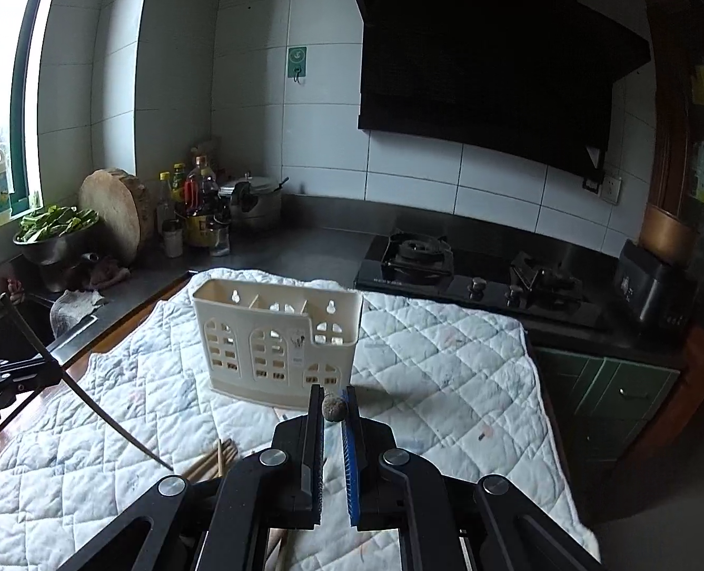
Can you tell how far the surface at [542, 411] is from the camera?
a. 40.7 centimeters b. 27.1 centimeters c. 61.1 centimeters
a
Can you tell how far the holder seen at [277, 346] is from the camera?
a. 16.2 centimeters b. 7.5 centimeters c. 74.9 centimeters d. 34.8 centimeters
d
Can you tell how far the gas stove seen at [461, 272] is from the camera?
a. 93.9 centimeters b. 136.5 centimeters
a
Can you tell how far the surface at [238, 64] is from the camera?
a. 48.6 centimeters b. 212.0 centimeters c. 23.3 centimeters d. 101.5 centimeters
d
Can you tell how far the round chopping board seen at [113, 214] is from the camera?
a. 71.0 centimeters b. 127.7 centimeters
a
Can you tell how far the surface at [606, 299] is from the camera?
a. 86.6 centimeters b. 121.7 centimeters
a
